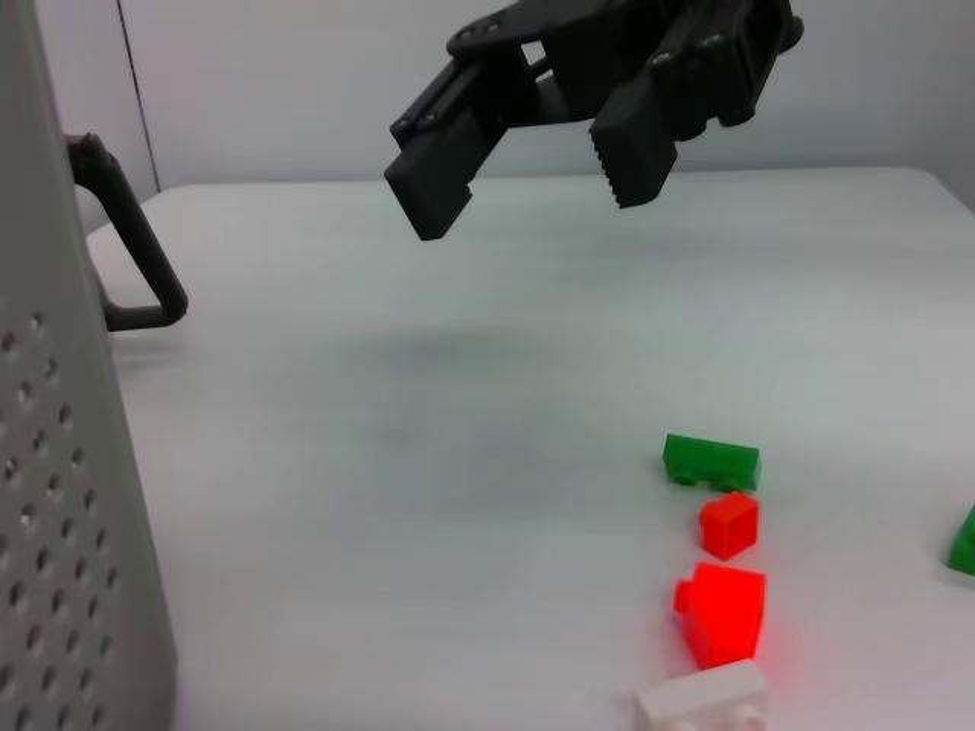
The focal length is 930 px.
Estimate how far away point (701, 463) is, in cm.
32.2
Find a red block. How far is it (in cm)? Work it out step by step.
Pixel: (724, 612)
Edges: (677, 616), (764, 616)
Span in the image = 764 - 677 = 87 px
Real span ≈ 2.3 cm
Distance from the camera = focal length · real span / span in the image = 930 · 2.3 / 87 = 24.6 cm
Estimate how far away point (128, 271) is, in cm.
56.1
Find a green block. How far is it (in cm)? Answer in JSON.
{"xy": [712, 459], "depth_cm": 32.0}
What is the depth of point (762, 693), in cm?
22.5
